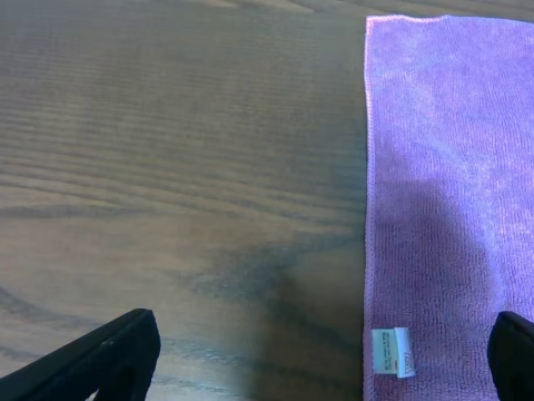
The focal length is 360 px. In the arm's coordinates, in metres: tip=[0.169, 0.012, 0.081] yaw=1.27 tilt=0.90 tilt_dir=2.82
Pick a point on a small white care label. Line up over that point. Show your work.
Small white care label: at (393, 361)
Spot straight below the gripper: (314, 349)
Error right in the picture ~ 0.039 m
Error up in the picture ~ -0.006 m
Picture right, in the arm's axes = (cos(yaw), sin(yaw)) = (cos(1.27), sin(1.27)) = (0.296, 0.955)
Picture up, in the arm's axes = (-sin(yaw), cos(yaw)) = (-0.955, 0.296)
Move = error right * picture right + error up * picture up = 0.039 * (0.296, 0.955) + (-0.006) * (-0.955, 0.296) = (0.017, 0.035) m
New position = tip + move = (0.169, 0.012) + (0.017, 0.035) = (0.186, 0.047) m
Length of the move = sqrt(0.017**2 + 0.035**2) = 0.039 m
Lined up before the move (within 0.02 m)? 0.039 >= 0.02, so no
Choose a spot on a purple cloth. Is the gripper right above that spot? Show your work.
Purple cloth: at (522, 115)
Spot straight below the gripper: (314, 349)
Error right in the picture ~ 0.141 m
Error up in the picture ~ 0.149 m
Picture right, in the arm's axes = (cos(yaw), sin(yaw)) = (cos(1.27), sin(1.27)) = (0.296, 0.955)
Picture up, in the arm's axes = (-sin(yaw), cos(yaw)) = (-0.955, 0.296)
Move = error right * picture right + error up * picture up = 0.141 * (0.296, 0.955) + 0.149 * (-0.955, 0.296) = (-0.101, 0.179) m
New position = tip + move = (0.169, 0.012) + (-0.101, 0.179) = (0.068, 0.191) m
Length of the move = sqrt((-0.101)**2 + 0.179**2) = 0.206 m
Lined up (within 0.02 m)? 0.206 >= 0.02, so no
